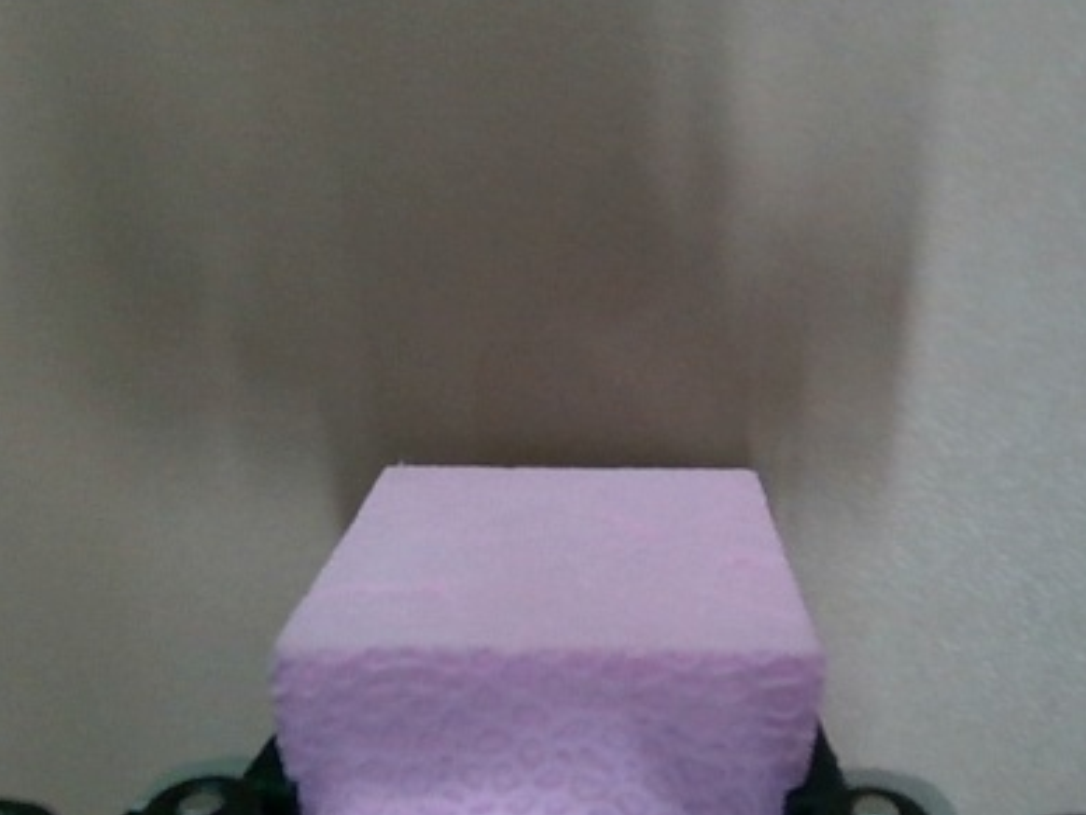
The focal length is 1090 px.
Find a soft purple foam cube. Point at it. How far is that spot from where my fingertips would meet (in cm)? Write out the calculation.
Where the fingertips would meet: at (564, 744), depth ≈ 16.4 cm
Soft purple foam cube: at (552, 673), depth ≈ 11.6 cm
Forward = object depth − fingertip depth = 11.6 − 16.4 = -4.8 cm
Right of the fingertips ≈ 0.2 cm
Down from the fingertips ≈ -2.6 cm
Total distance = √(forward² + right² + down²) = √((-4.8)² + 0.2² + (-2.6)²) = 5.5 cm
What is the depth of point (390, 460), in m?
0.183
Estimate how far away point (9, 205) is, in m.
0.182
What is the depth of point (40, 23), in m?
0.174
